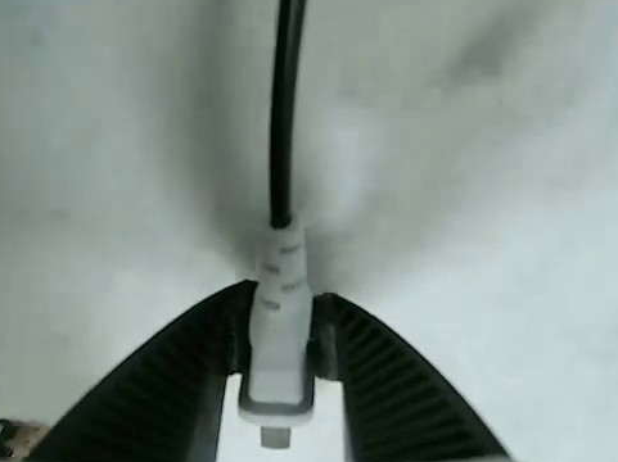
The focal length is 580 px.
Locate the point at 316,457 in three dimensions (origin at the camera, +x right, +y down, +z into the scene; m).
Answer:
(0.002, 0.062, 0.160)

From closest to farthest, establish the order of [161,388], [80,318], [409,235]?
[161,388]
[409,235]
[80,318]

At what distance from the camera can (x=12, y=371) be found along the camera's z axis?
155mm

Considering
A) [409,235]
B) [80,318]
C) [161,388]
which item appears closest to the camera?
[161,388]

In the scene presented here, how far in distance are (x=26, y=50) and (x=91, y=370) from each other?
0.083 meters

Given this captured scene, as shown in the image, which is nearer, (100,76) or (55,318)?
(100,76)

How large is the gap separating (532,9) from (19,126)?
96 mm

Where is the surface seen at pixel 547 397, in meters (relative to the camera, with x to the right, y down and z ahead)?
(0.054, 0.038, 0.136)

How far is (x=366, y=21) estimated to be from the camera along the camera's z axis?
0.095 metres

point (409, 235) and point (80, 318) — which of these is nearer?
point (409, 235)

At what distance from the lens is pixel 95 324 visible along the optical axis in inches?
5.57

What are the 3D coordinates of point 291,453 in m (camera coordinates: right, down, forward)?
(-0.005, 0.061, 0.161)

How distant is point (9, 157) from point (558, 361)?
124 mm

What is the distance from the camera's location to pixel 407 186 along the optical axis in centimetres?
11.1

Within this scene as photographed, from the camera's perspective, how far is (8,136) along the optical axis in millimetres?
116

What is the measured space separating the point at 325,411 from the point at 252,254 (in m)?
0.051

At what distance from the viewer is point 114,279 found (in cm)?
13.3

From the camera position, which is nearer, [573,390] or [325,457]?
[573,390]

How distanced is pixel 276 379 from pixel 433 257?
0.041 metres

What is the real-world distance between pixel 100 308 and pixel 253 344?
44 mm

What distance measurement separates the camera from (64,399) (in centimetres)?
16.0

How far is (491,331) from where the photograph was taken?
128 mm

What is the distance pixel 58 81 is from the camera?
10.8 centimetres
